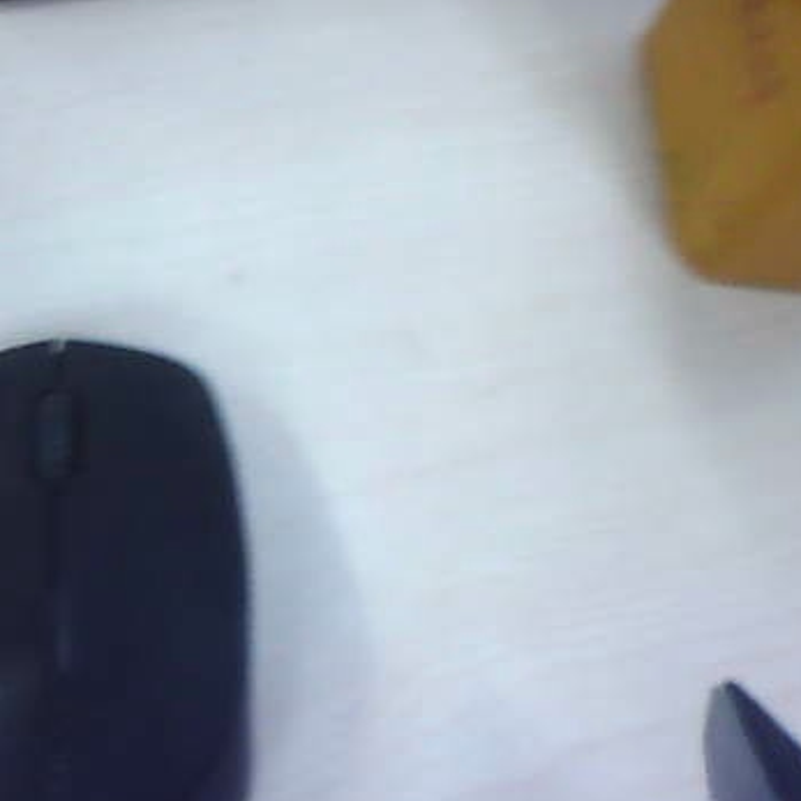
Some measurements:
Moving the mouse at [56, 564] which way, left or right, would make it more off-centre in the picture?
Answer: left
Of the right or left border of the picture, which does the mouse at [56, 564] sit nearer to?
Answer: left
